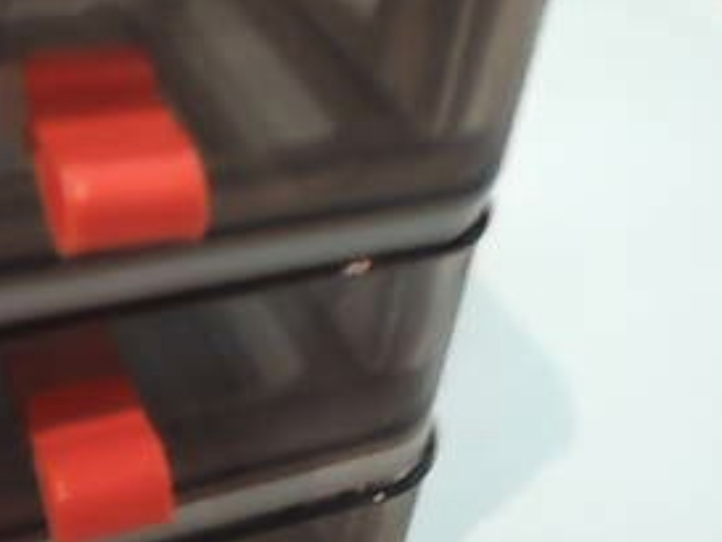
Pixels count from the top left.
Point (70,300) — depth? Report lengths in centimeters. 15.3 cm
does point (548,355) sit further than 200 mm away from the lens yes
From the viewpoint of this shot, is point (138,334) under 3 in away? no
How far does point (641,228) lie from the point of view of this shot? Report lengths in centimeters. 36.8 cm
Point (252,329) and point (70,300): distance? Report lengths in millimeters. 32 mm
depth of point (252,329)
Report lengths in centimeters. 17.6 cm
